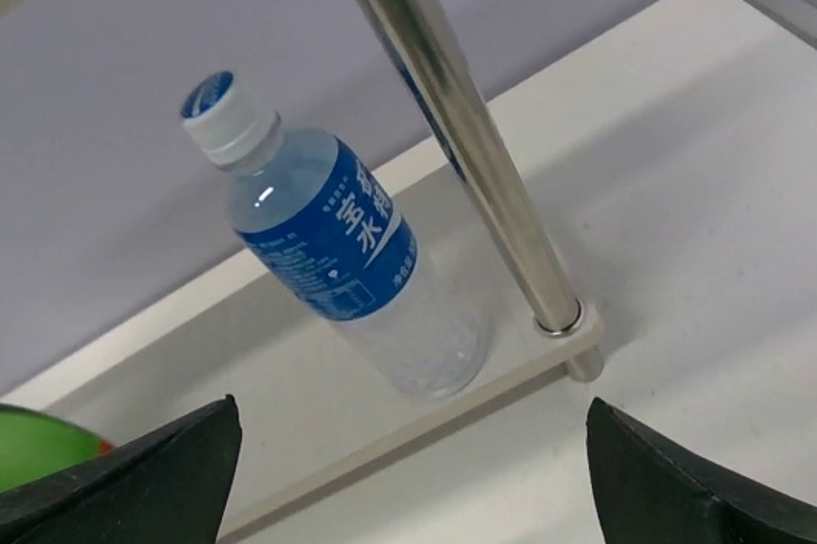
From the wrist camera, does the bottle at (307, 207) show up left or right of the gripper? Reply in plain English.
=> Left, as far as I can tell.
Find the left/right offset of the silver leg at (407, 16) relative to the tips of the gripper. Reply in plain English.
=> Just about 0.4 cm left.
